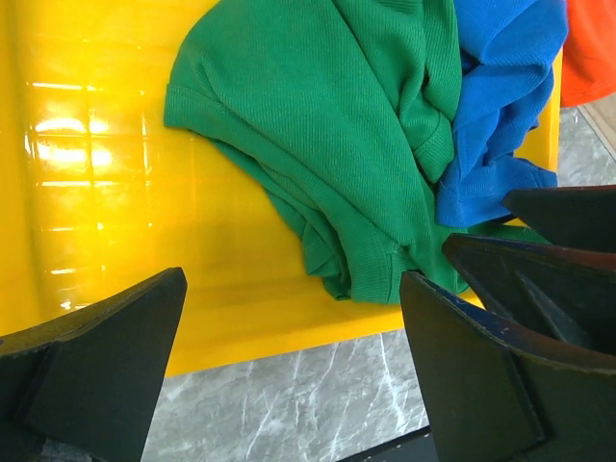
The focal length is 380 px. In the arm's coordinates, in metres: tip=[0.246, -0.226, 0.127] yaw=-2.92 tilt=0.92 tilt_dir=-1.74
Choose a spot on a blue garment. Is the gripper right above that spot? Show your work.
Blue garment: pixel (512, 38)
Going straight down, the gripper lands at: (223, 251)
Offset right in the image ≈ 0.133 m
Offset up in the image ≈ 0.124 m
Image right, in the arm's axes = (cos(yaw), sin(yaw)) = (cos(-2.92), sin(-2.92)) = (-0.976, -0.220)
Image up, in the arm's axes = (-sin(yaw), cos(yaw)) = (0.220, -0.976)
Move = offset right × image right + offset up × image up = 0.133 × (-0.976, -0.220) + 0.124 × (0.220, -0.976) = (-0.103, -0.150) m
Target = tip + move = (0.246, -0.226) + (-0.103, -0.150) = (0.143, -0.376) m
Distance to move = √((-0.103)² + (-0.150)²) = 0.182 m
Lined up (within 0.02 m)? 0.182 ≥ 0.02, so no
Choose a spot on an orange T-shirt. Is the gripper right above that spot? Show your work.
Orange T-shirt: pixel (589, 52)
Going straight down, the gripper lands at: (223, 251)
Offset right in the image ≈ 0.290 m
Offset up in the image ≈ 0.163 m
Image right, in the arm's axes = (cos(yaw), sin(yaw)) = (cos(-2.92), sin(-2.92)) = (-0.976, -0.220)
Image up, in the arm's axes = (-sin(yaw), cos(yaw)) = (0.220, -0.976)
Move = offset right × image right + offset up × image up = 0.290 × (-0.976, -0.220) + 0.163 × (0.220, -0.976) = (-0.247, -0.223) m
Target = tip + move = (0.246, -0.226) + (-0.247, -0.223) = (-0.001, -0.449) m
Distance to move = √((-0.247)² + (-0.223)²) = 0.333 m
Lined up (within 0.02 m)? 0.333 ≥ 0.02, so no
